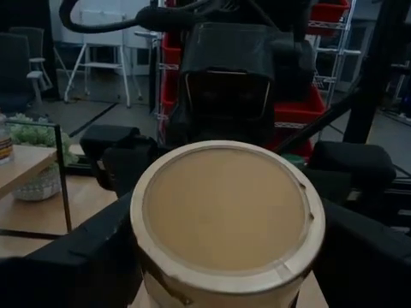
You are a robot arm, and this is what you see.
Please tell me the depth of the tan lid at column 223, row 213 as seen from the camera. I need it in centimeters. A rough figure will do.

about 9cm

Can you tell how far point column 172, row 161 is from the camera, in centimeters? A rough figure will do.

about 9cm

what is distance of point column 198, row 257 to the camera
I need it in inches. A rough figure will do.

about 3in

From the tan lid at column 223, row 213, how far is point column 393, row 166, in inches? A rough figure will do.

about 5in

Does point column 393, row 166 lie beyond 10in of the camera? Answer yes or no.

no

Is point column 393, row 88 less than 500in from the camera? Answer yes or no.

yes

